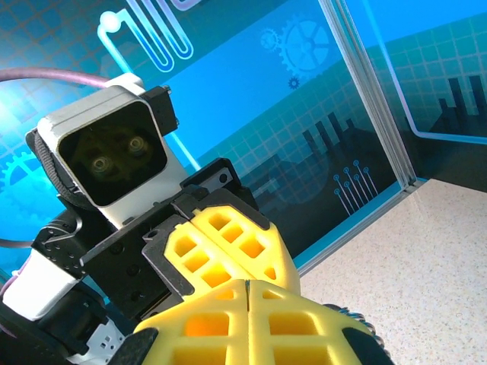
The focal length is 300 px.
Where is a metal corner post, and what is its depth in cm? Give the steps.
Position in the image: (359, 65)
Endpoints: (360, 94), (379, 86)
Span in pixels = √((379 - 360)² + (94 - 86)²) = 21 px
Real span ≈ 5.3 cm
Distance from the camera = focal length × real span / span in pixels = 300 × 5.3 / 21 = 75.7 cm
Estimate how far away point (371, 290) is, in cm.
64.6
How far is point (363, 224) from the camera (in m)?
0.854
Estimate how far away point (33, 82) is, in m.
0.615
